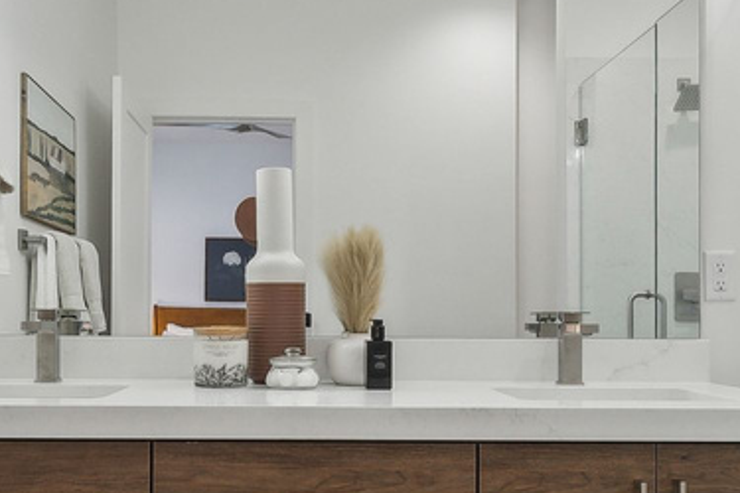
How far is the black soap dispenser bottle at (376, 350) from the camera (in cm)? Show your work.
Edge pixels: (378, 319), (378, 390)
True span ~ 14.6 cm
Apparent span = 390 - 319 = 71 px
Focal length ~ 1000 px
Distance = focal length * true span / apparent span = 1000 * 14.6 / 71 = 205.6 cm
